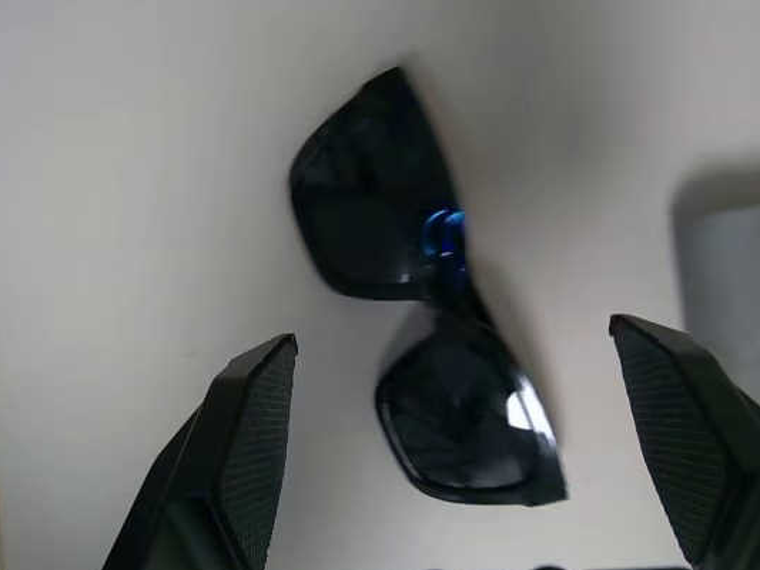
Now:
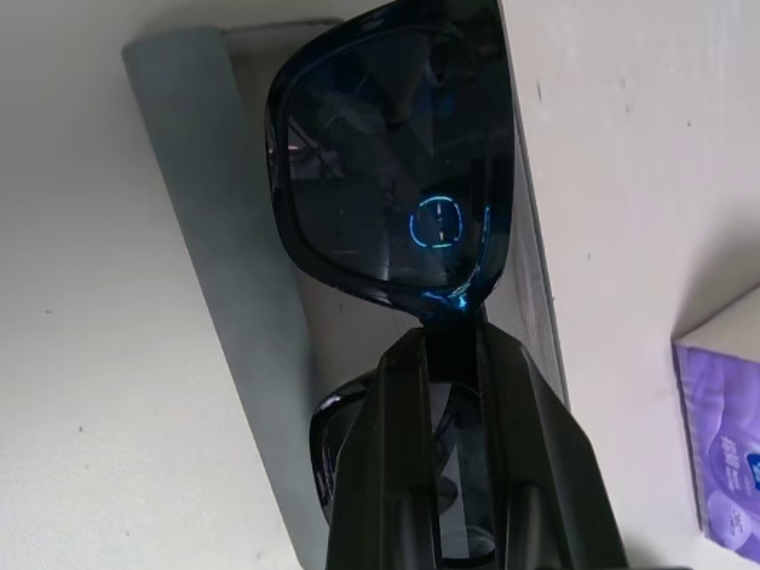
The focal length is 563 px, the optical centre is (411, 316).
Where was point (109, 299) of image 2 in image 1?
[605, 401]
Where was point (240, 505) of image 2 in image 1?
out of view
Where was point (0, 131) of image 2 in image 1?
[566, 280]
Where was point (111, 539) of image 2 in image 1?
out of view
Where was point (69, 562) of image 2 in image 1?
out of view
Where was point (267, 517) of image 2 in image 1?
out of view
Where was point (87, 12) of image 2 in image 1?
[632, 200]
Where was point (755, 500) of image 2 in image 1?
out of view
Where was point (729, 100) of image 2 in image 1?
out of view
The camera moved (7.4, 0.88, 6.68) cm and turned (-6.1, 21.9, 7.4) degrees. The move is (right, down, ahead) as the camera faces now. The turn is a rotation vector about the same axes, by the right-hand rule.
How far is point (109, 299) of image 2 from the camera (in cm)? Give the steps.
In image 1: (605, 401)
Lens distortion: small
Corrected for the turn = (605, 401) rotated by (6.1, -21.9, -7.4) degrees = (387, 326)
Disparity in x = 387 - 109 = 278 px
Pixels from centre = 387 - 411 = -24 px
Depth = (focal length × move right - pixels from centre × move ahead) / disparity = (563 × 7.4 - (-24) × 6.68) / 278 = (4166.2 - (-160.32)) / 278 = 4326.52 / 278 = 15.6 cm
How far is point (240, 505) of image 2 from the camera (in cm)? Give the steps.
In image 1: out of view, so can't triangulate
Depth ≈ 18.0 cm
